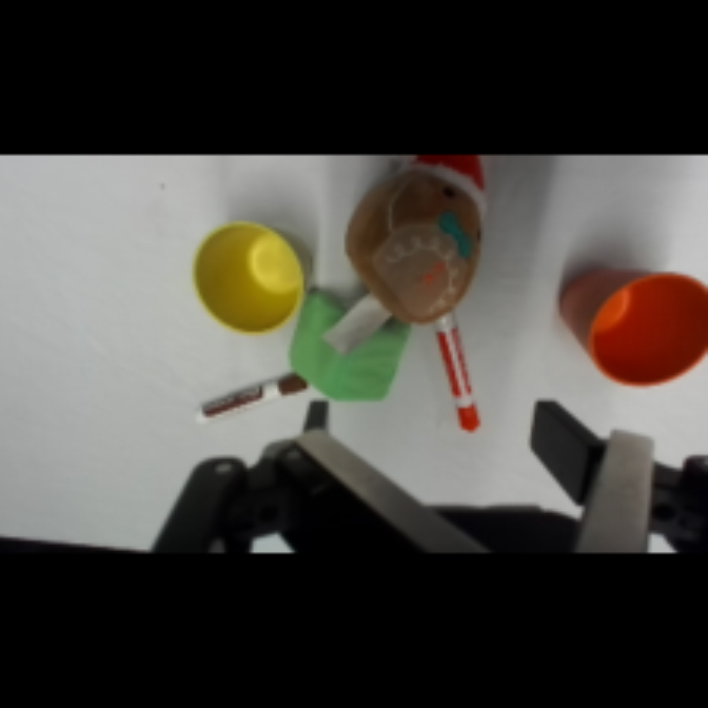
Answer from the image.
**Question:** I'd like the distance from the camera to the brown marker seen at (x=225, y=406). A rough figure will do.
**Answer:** Around 38 cm

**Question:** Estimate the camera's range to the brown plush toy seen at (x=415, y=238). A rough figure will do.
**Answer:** Around 24 cm

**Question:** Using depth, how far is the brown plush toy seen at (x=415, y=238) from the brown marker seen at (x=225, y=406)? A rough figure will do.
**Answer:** Around 25 cm

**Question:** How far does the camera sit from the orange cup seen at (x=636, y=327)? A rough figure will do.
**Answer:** Around 30 cm

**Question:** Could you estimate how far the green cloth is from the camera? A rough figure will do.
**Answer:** Around 33 cm

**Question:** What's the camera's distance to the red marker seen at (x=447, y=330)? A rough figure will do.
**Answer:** Around 33 cm

